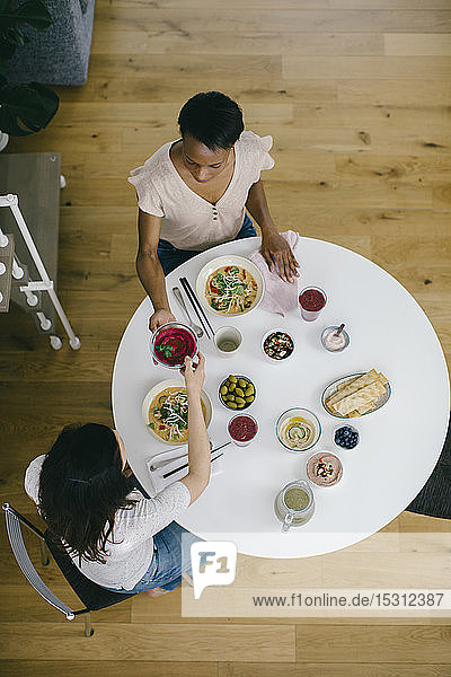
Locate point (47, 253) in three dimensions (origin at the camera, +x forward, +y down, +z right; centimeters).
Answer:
(264, -37, -77)

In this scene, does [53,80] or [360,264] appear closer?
[360,264]

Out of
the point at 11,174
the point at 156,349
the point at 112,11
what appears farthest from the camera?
the point at 112,11

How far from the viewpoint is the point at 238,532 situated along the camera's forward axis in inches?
66.6

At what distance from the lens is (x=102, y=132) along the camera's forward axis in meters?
3.08

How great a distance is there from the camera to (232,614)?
2328 millimetres

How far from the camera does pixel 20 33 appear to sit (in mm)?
2494

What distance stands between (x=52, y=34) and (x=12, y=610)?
98.4 inches

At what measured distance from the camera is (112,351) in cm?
269

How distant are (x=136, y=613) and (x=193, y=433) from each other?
1069mm

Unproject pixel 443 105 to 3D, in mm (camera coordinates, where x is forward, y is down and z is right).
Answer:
(3109, -1195, 1120)

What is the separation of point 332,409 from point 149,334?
0.61m

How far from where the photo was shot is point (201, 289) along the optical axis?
192cm

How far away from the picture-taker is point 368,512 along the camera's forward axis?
1706 millimetres

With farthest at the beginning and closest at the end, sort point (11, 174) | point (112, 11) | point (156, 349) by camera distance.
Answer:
point (112, 11) → point (11, 174) → point (156, 349)

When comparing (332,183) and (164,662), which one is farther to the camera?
(332,183)

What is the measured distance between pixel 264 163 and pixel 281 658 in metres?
1.81

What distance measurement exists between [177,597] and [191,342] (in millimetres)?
1147

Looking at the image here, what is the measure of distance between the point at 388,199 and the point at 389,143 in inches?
12.3

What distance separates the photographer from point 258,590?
2.36 m

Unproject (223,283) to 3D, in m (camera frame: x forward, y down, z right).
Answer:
(1.93, -0.17, -0.01)

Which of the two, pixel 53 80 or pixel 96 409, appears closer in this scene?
pixel 96 409

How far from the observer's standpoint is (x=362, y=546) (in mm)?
2412
